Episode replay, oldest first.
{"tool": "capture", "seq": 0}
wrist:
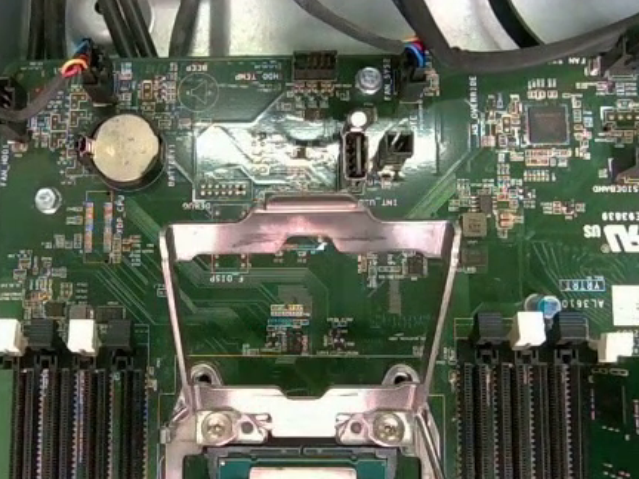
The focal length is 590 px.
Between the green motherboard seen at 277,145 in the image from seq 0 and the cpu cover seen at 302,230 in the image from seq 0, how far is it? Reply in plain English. About 3.5 cm apart.
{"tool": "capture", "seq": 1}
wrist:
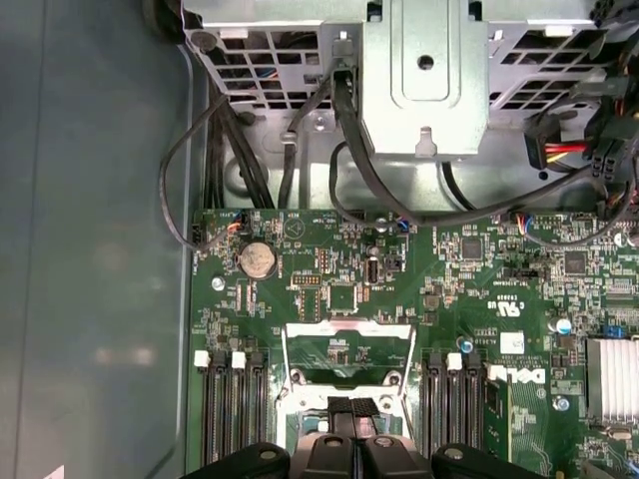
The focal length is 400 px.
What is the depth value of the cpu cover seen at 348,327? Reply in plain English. About 22.6 cm from the camera.
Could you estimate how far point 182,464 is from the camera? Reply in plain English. It's 22.3 cm away.
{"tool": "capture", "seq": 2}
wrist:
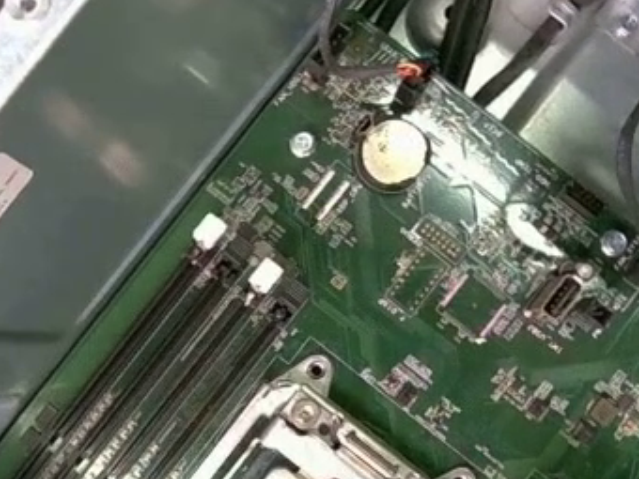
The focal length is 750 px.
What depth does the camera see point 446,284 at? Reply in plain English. Around 23.2 cm.
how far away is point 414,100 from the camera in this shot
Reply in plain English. About 23.6 cm.
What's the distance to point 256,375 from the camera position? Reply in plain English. Approximately 22.4 cm.
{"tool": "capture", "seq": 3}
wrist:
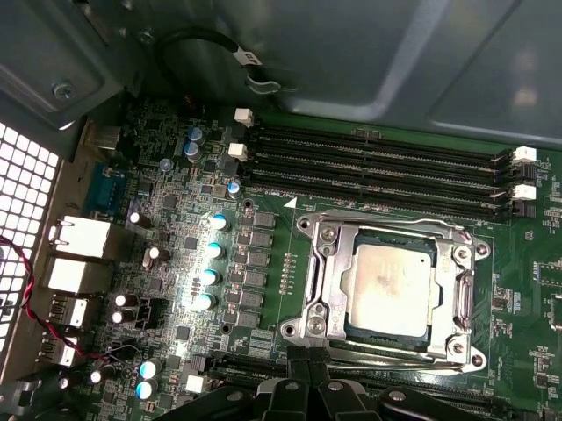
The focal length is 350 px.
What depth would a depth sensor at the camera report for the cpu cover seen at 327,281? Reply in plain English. 17.5 cm, roughly.
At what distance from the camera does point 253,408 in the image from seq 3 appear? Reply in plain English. 9.6 cm from the camera.
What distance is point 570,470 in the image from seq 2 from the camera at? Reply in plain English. I'd say 22.6 cm.
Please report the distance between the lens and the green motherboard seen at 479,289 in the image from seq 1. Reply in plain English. Depth: 22.5 cm.
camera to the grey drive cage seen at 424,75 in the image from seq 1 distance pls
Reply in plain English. Roughly 15.0 cm.
